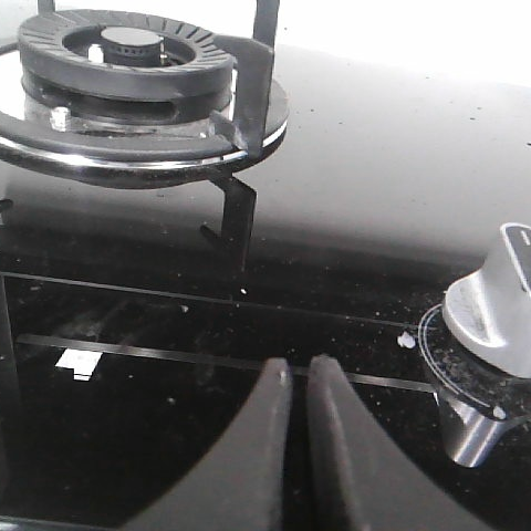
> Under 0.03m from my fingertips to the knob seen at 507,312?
no
